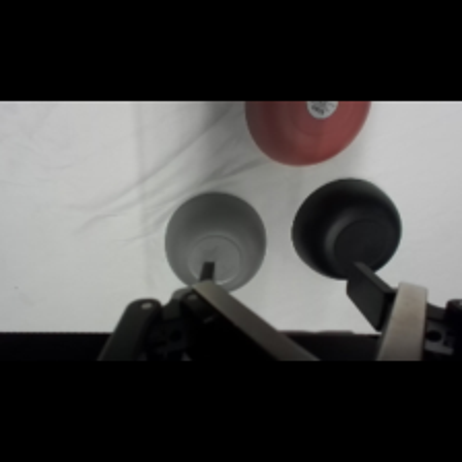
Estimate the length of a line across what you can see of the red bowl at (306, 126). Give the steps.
True size ~ 15.4 cm
Edge pixels: (250, 134), (357, 134)
Size in the image = 357 - 250 = 107 px
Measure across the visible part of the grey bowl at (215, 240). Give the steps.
True size ~ 16.4 cm
Edge pixels: (165, 232), (265, 247)
Size in the image = sqrt((265 - 165)**2 + (247 - 232)**2) = 101 px
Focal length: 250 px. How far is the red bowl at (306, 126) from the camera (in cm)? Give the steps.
Depth = focal length * true size / size in the image = 250 * 15.4 / 107 = 36.0 cm
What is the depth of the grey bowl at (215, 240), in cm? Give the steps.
Depth = focal length * true size / size in the image = 250 * 16.4 / 101 = 40.6 cm
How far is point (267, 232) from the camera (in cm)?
43.9
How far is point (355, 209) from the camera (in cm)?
37.9
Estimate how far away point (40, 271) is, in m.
0.44
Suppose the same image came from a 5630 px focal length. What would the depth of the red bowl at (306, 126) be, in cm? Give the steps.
Depth = focal length * true size / size in the image = 5630 * 15.4 / 107 = 810.3 cm
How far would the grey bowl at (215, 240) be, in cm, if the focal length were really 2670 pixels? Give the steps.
Depth = focal length * true size / size in the image = 2670 * 16.4 / 101 = 433.5 cm
